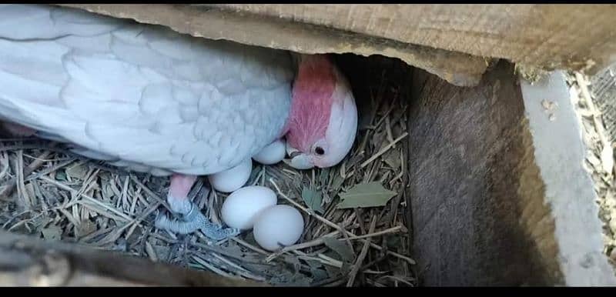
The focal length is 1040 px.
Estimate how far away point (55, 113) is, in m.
0.53
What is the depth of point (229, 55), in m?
0.57
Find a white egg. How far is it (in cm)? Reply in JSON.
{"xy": [246, 205], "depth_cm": 62.1}
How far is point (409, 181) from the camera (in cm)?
62.8
